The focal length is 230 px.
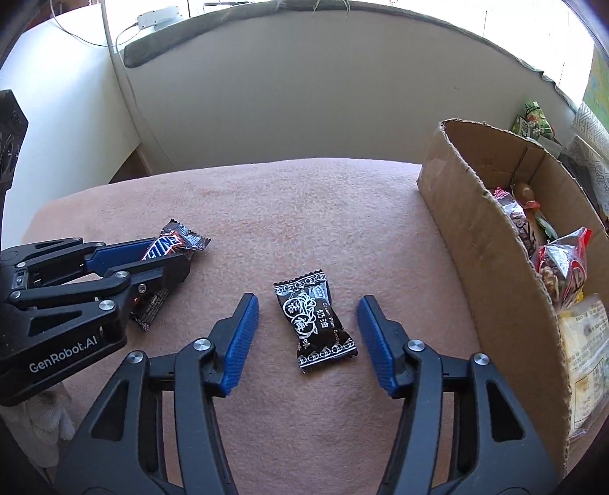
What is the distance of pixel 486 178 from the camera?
163 millimetres

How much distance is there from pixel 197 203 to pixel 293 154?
1.626 feet

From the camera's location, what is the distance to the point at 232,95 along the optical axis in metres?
0.471

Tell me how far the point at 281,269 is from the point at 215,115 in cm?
55.0

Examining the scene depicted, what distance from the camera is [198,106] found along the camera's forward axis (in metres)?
0.485

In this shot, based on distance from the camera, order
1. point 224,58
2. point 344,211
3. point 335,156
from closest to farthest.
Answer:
point 344,211 < point 224,58 < point 335,156

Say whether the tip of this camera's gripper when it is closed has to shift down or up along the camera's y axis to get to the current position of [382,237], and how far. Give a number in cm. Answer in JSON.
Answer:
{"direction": "up", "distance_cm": 3.8}

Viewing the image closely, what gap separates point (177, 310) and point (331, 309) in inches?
3.57

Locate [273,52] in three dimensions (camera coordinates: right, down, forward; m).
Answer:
(-0.073, -0.415, 0.394)

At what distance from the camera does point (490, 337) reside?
8.7 cm

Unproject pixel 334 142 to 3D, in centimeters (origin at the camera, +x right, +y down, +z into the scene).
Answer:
(7.6, -26.3, 59.5)

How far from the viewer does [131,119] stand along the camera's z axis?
0.486 metres

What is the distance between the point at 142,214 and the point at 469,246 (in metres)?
0.245

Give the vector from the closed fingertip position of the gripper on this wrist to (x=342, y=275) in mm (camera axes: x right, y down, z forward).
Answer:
(20, -17, 3)

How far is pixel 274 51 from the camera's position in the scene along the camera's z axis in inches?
15.49

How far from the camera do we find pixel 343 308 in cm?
12.1

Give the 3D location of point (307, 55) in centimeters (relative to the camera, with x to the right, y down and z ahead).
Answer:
(0.3, -40.9, 40.3)

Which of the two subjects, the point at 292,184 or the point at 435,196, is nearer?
the point at 435,196

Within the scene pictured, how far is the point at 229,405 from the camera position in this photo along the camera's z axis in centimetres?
9.1

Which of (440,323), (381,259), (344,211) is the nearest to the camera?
(440,323)

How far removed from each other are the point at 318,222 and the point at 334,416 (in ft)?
0.383

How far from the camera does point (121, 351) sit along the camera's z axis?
10.2 centimetres

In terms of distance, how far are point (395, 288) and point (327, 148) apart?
21.90 inches

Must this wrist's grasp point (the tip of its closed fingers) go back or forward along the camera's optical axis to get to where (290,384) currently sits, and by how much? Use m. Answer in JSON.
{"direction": "back", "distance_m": 0.031}

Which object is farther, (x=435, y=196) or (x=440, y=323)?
(x=435, y=196)

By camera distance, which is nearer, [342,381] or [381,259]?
[342,381]

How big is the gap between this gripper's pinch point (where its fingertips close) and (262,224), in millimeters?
64
